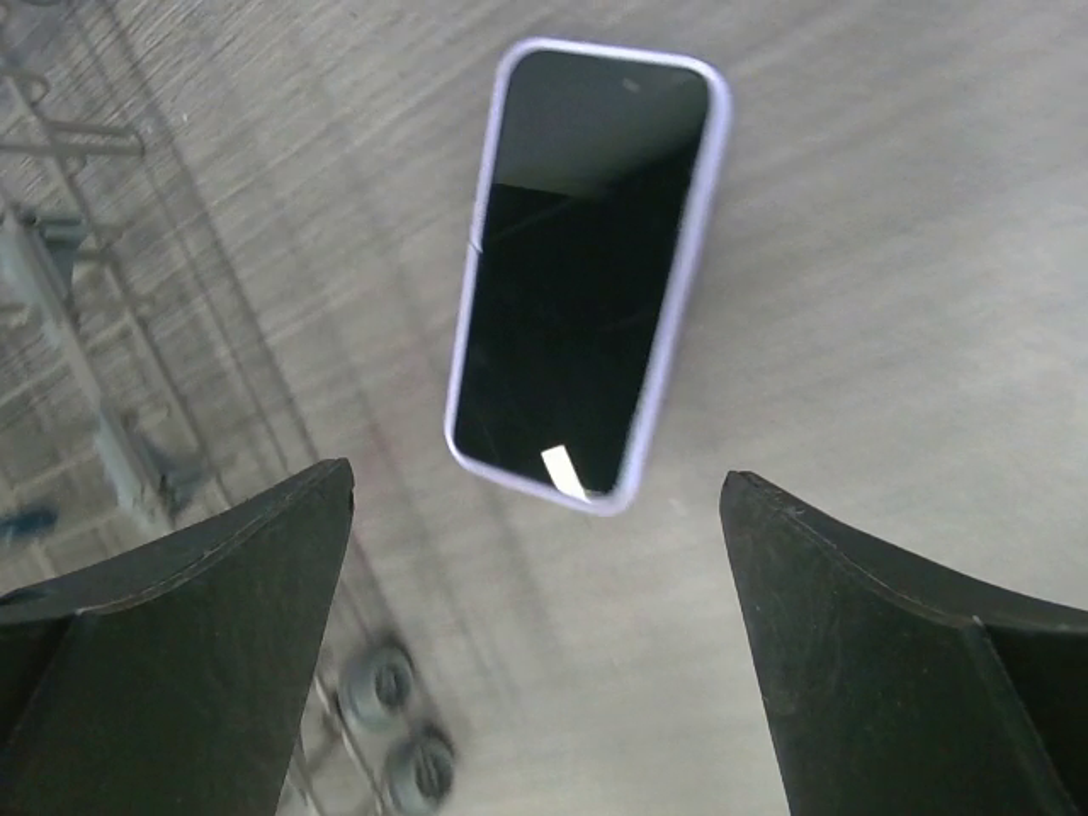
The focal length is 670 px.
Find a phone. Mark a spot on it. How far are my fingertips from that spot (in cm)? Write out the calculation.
Where the fingertips would meet: at (534, 488), depth: about 14.9 cm
Phone: at (606, 135), depth: about 21.5 cm
Forward = object depth - fingertip depth = 21.5 - 14.9 = 6.6 cm
Right of the fingertips: about 2.2 cm
Down from the fingertips: about -10.6 cm
Total distance = sqrt(forward^2 + right^2 + down^2) = sqrt(6.6^2 + 2.2^2 + (-10.6)^2) = 12.7 cm
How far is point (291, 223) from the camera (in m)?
0.271
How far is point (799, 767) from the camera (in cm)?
10.4
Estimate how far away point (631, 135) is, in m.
0.212
